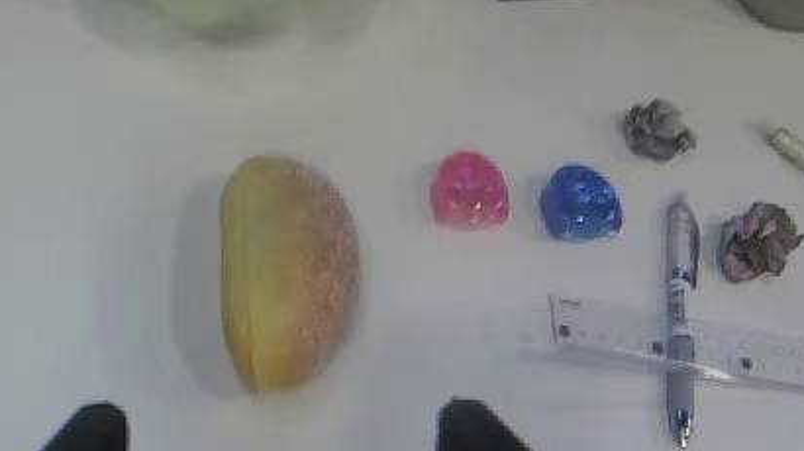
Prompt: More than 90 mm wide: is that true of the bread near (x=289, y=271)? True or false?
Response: False.

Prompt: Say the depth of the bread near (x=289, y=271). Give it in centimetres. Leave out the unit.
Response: 40.0

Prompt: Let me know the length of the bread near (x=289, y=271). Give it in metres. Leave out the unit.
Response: 0.107

